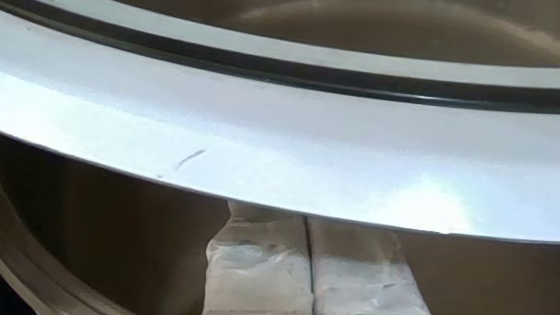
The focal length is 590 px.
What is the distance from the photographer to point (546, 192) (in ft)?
0.253

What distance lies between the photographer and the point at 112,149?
0.270 feet

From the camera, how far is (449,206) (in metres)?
0.077

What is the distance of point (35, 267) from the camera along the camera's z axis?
0.145m

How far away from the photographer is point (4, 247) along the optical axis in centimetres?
15.0
